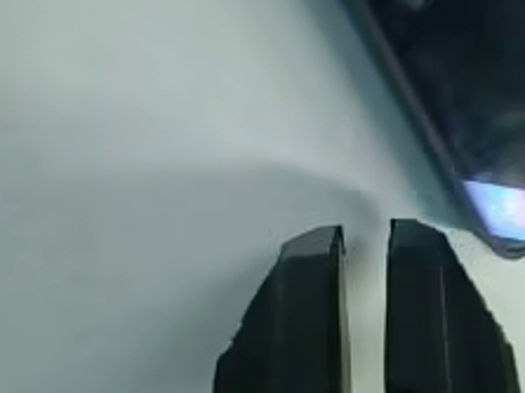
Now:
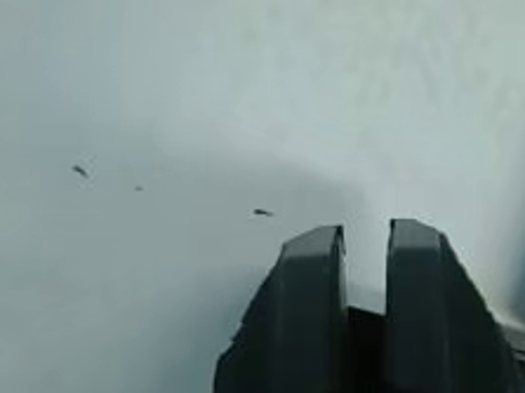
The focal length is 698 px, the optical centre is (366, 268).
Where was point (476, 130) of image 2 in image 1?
out of view
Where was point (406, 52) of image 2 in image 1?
out of view
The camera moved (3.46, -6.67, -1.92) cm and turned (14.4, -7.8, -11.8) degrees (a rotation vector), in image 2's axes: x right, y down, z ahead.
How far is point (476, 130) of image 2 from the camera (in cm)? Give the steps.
Match in image 1: out of view, so can't triangulate
Depth ~ 13.7 cm
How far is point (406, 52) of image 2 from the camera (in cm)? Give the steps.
Match in image 1: out of view, so can't triangulate
Depth ~ 13.7 cm
